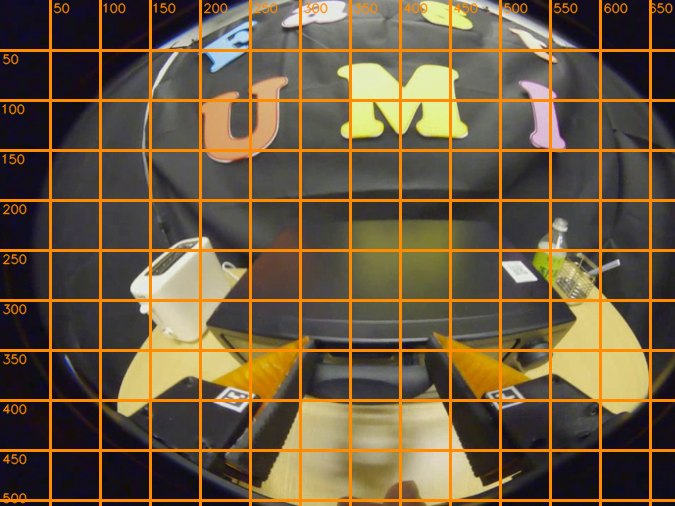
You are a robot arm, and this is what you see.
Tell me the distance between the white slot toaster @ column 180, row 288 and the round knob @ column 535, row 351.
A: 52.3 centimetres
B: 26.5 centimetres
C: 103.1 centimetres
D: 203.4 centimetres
A

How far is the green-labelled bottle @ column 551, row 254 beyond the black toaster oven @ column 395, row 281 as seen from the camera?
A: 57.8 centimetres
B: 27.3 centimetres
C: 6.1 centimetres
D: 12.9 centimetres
C

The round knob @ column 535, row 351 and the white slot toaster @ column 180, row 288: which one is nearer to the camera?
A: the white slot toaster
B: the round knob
B

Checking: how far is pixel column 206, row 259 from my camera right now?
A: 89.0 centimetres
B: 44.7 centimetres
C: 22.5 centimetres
B

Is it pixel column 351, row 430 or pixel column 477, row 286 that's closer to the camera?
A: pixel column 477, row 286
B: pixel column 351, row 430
A

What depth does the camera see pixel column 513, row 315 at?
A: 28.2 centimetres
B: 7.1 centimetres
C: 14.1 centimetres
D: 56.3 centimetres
C

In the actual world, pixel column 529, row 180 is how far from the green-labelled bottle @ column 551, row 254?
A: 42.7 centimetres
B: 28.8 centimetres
A

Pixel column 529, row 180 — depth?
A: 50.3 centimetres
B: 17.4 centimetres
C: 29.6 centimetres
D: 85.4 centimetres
A

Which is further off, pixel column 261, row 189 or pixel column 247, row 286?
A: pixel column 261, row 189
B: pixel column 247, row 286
A

